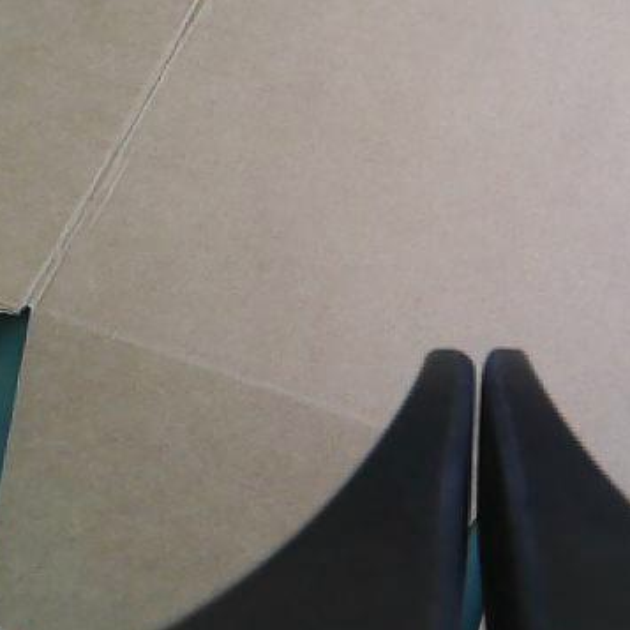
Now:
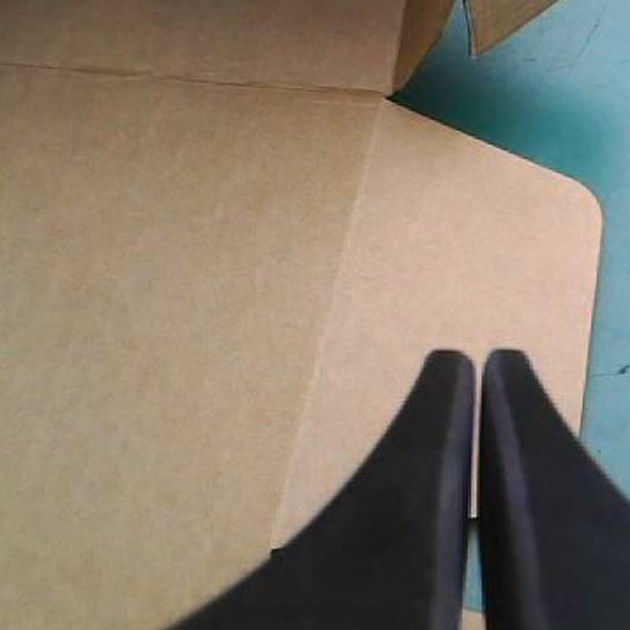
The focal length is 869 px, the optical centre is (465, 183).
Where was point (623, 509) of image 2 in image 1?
on the gripper
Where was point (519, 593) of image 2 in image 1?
on the gripper
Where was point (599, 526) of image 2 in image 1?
on the gripper
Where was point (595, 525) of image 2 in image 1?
on the gripper
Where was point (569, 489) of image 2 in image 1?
on the gripper
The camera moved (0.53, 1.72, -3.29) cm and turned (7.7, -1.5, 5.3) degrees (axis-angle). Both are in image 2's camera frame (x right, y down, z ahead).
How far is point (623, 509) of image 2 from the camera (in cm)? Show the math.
Same point in image 1: it moves with the camera, so can't triangulate
Depth ~ 8.1 cm
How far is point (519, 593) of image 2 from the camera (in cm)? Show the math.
Same point in image 1: it moves with the camera, so can't triangulate
Depth ~ 6.7 cm
